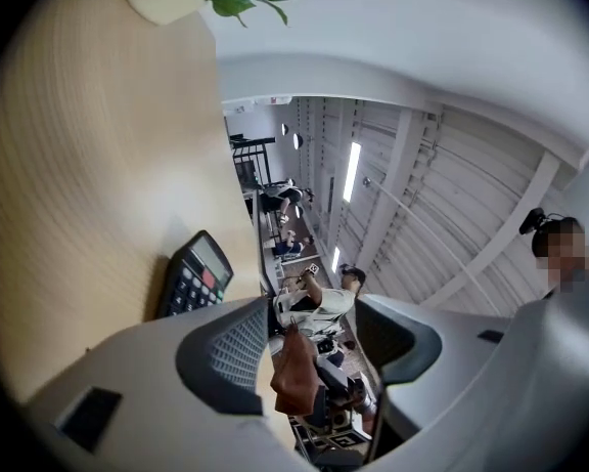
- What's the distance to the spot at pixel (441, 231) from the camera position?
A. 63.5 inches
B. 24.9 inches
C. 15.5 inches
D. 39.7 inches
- A
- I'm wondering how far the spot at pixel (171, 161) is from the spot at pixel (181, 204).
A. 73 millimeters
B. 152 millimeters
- A
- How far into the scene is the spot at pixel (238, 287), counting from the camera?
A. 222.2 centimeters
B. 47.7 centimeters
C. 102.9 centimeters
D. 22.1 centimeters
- B
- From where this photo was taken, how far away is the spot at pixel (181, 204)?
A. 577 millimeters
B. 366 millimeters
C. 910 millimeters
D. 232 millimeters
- D
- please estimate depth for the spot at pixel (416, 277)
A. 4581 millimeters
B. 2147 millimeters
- B
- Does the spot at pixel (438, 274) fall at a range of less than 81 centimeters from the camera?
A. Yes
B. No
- B
